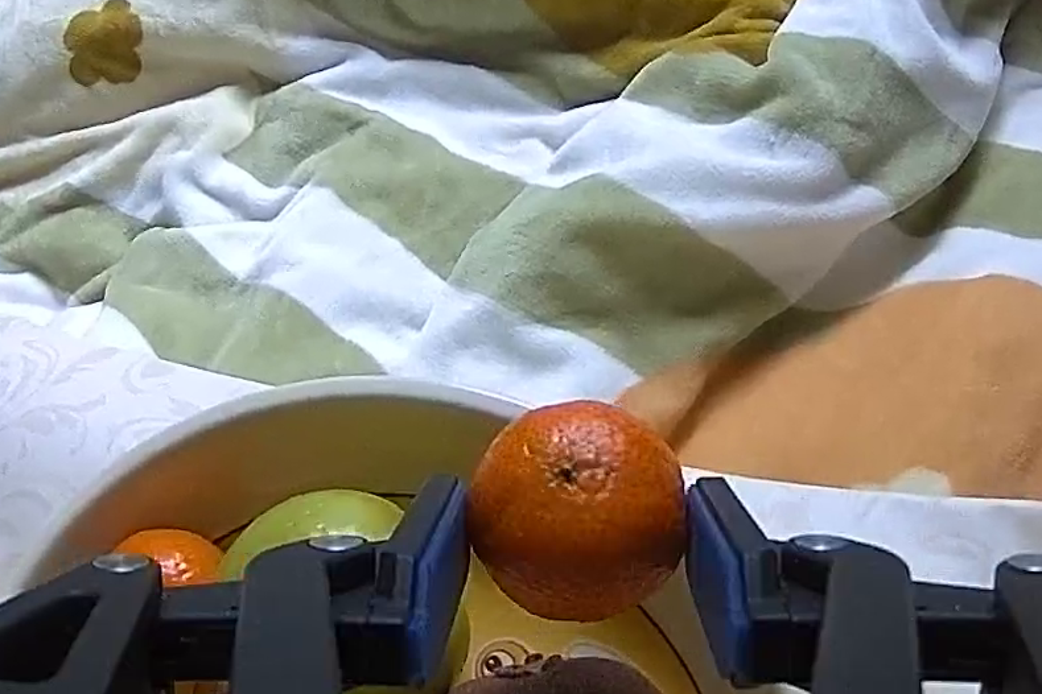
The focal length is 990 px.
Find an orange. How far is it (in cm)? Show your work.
Pixel: (573, 494)
Edge pixels: (576, 401), (576, 622)
Span in pixels = 622 − 401 = 221 px
True span ≈ 3.1 cm
Depth = focal length × true span ÷ span in pixels = 990 × 3.1 ÷ 221 = 13.9 cm
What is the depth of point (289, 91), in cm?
57.5
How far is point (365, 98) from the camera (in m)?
0.56
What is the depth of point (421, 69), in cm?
56.9
